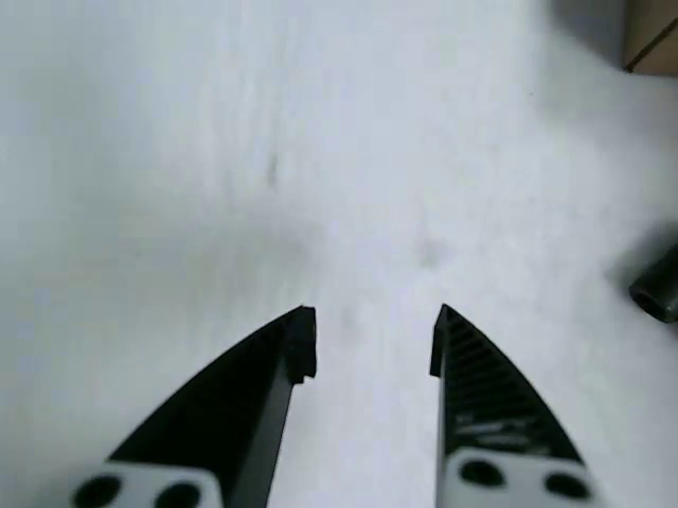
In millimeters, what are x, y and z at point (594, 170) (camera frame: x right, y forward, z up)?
(101, 190, 33)

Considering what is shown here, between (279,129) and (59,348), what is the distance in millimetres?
130

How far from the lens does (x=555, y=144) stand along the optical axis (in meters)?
0.193

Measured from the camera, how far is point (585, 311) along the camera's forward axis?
18.4 centimetres

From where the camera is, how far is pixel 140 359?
197 millimetres

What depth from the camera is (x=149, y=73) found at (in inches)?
8.34

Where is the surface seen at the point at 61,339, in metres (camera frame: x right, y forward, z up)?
(-0.116, 0.201, -0.036)

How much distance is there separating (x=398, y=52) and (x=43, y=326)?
0.189m

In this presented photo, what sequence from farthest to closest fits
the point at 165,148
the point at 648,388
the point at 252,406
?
1. the point at 165,148
2. the point at 648,388
3. the point at 252,406

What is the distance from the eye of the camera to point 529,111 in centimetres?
19.5

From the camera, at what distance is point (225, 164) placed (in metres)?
0.204

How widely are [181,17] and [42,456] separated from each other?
0.196 meters

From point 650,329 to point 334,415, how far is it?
0.409ft

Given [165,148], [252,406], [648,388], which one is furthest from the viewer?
[165,148]

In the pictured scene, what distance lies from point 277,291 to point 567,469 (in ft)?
0.448

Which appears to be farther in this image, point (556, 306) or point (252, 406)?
point (556, 306)

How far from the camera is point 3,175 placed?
0.213 m

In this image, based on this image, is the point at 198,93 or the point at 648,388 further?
the point at 198,93

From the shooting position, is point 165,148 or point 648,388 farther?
point 165,148

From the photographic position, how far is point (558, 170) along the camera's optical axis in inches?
7.54

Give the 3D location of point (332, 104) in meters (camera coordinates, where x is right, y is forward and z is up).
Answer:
(-0.003, 0.203, 0.063)

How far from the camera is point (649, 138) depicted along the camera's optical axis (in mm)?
190

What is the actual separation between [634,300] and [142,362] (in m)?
0.195
